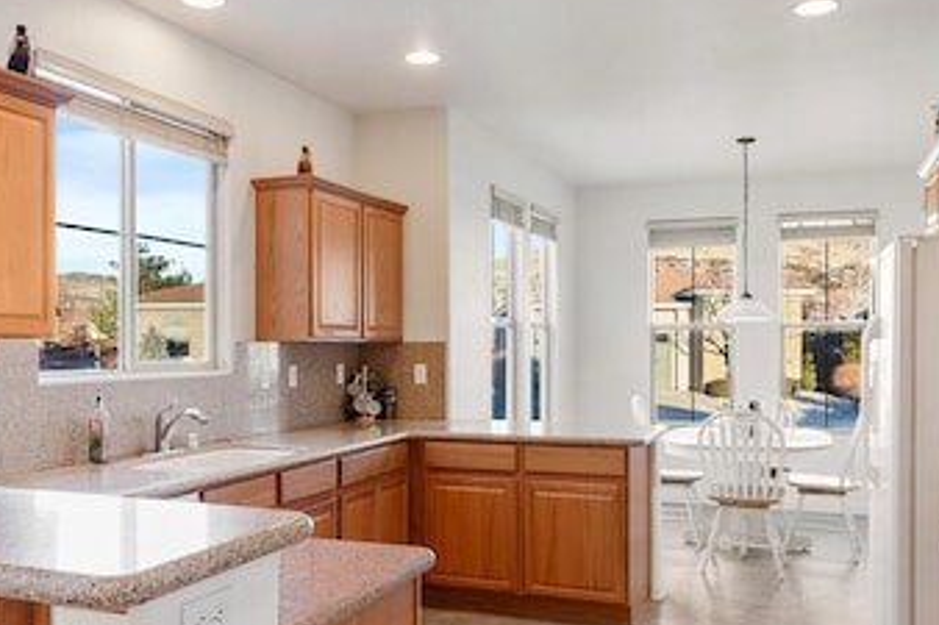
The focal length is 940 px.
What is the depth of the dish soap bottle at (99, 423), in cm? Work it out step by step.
Opposite edges: (98, 390), (98, 464)
Physical size ≈ 27.3 cm
Size in pixels = 464 - 390 = 74 px
Distance = focal length * physical size / size in pixels = 940 * 27.3 / 74 = 346.8 cm
